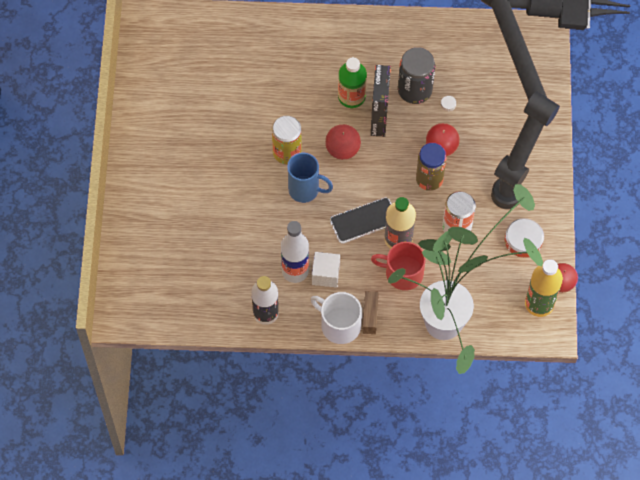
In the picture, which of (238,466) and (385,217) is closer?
(385,217)

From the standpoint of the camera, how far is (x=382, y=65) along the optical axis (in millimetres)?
4199

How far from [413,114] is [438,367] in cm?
85.1

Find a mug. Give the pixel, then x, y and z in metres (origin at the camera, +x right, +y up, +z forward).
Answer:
(339,317), at (0.043, -0.171, 4.122)

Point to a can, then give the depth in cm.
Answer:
(286, 138), 417.2 cm

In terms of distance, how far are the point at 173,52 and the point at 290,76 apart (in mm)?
284

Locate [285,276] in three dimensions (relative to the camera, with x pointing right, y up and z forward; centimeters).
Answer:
(-7.7, -8.1, 415.0)

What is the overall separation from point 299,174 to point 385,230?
0.830ft

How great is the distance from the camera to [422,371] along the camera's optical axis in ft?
16.08

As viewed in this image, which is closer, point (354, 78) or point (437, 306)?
point (437, 306)

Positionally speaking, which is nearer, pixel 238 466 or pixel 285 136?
pixel 285 136

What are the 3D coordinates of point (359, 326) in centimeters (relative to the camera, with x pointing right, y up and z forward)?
(8.6, -18.9, 407.4)

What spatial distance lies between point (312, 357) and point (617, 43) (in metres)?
1.29

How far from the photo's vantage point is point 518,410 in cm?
485.7

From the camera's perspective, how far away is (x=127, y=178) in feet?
13.99

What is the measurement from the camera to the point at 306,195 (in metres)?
4.21

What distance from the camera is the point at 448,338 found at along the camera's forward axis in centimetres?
409.1

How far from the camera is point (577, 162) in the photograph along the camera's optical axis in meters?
5.16

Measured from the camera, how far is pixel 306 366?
4905 mm
